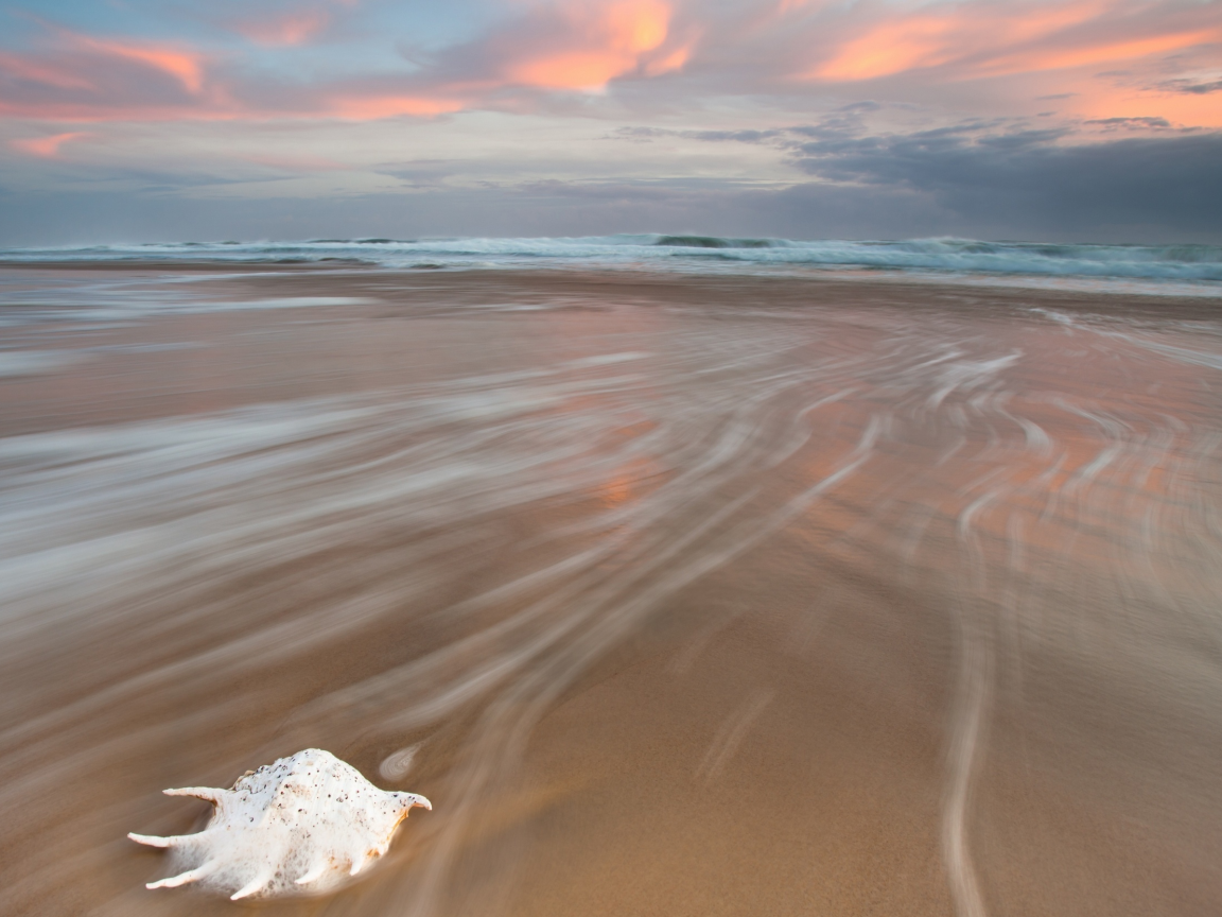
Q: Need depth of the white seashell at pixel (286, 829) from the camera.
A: about 47.2 cm
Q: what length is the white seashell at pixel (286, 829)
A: about 16.0 cm
